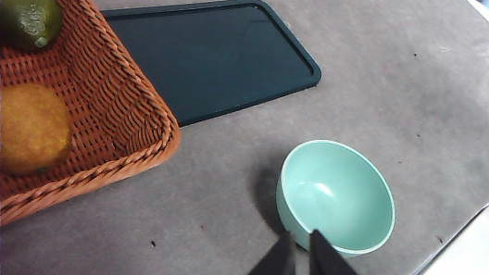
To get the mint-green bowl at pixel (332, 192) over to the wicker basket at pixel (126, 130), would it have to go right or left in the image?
Left.

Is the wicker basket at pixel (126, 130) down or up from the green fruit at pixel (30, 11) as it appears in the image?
Down.

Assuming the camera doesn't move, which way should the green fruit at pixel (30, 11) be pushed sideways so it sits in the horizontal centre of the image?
Right.

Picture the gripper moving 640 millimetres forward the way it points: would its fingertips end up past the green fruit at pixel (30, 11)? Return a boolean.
True

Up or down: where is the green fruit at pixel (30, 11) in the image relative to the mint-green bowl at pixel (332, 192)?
Up.

